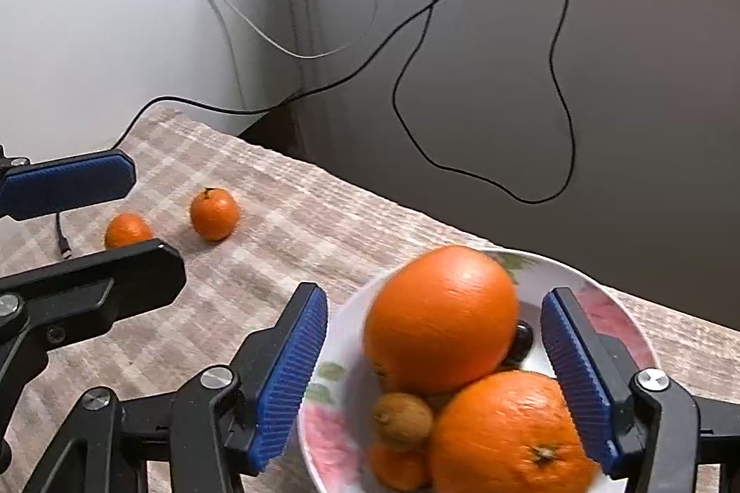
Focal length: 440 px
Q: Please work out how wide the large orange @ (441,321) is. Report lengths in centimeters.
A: 7.2
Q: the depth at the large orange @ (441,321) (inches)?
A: 6.7
